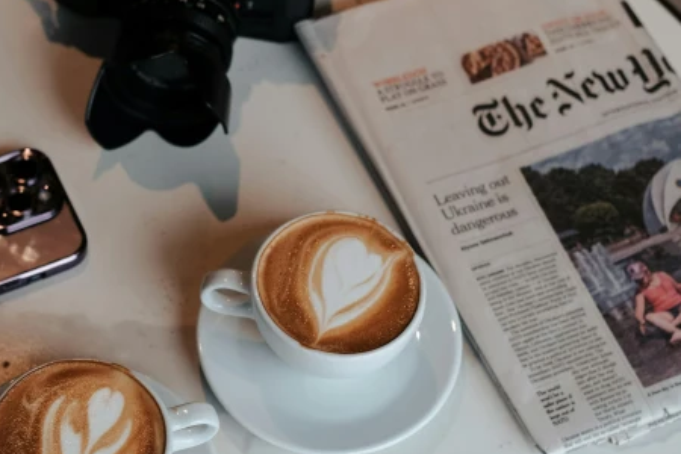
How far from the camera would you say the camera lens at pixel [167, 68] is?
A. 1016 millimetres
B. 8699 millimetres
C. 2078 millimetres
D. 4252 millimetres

A

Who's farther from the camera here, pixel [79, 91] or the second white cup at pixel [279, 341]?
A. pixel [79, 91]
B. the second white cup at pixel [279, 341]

A

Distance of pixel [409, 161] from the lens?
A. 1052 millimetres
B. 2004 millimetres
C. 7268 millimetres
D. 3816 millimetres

A

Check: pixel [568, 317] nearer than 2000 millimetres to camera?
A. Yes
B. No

A

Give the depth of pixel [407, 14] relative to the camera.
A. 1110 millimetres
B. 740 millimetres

A

